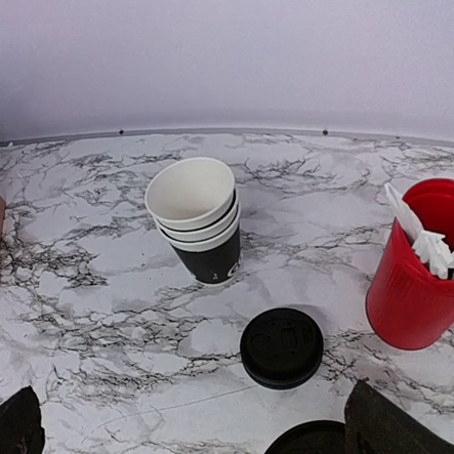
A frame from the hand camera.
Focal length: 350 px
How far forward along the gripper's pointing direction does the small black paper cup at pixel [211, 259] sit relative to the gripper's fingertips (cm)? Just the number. 25.9
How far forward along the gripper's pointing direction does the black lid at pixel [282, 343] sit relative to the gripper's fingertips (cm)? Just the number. 19.4
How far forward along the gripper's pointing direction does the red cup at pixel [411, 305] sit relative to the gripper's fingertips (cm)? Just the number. 14.1
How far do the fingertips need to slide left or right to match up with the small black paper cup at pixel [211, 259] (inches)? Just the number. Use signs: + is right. 0.9
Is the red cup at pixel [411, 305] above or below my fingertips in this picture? above
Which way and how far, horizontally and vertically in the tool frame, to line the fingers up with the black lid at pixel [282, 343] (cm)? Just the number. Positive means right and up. 9.3, -16.1
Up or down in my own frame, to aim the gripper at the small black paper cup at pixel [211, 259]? down
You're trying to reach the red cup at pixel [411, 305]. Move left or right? right
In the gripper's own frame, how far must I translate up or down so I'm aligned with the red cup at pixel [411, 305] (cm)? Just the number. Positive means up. -8.0
